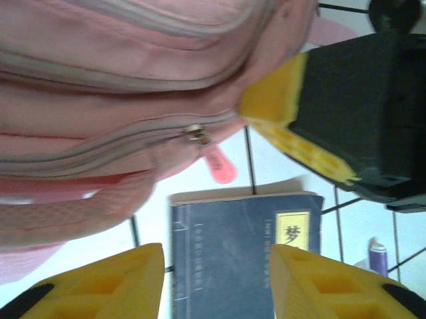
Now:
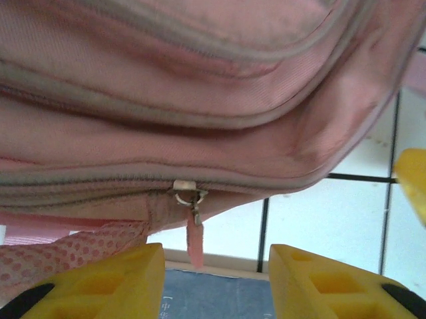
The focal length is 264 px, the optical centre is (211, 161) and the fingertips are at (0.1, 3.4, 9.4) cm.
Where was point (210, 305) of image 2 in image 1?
[228, 223]
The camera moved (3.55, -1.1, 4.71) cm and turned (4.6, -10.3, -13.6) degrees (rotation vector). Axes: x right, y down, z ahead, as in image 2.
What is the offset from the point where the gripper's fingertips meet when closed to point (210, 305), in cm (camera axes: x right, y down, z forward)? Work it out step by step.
Match in image 1: (228, 223)
Lens distortion: small
Corrected for the turn = (228, 223) rotated by (-4.6, 10.3, 13.6) degrees = (259, 256)
Disparity in x = 259 - 210 = 49 px
Pixels from centre = 259 - 211 = 48 px
Depth = (focal length * move right - pixels from centre * move ahead) / disparity = (264 * 3.55 - 48 * 4.71) / 49 = (937.2 - 226.08) / 49 = 711.12 / 49 = 14.5 cm
Right of the camera = (x - centre x) * depth / focal length = (210 - 211) * 14.5 / 264 = -0.1 cm
Down from the camera = (y - centre y) * depth / focal length = (305 - 161) * 14.5 / 264 = 7.9 cm
From the fingertips = (right, down, depth) - fingertips = (-0.1, 7.9, 14.5) - (0.1, 3.4, 9.4) = (-0.2, 4.5, 5.1) cm
Between the fingers? no
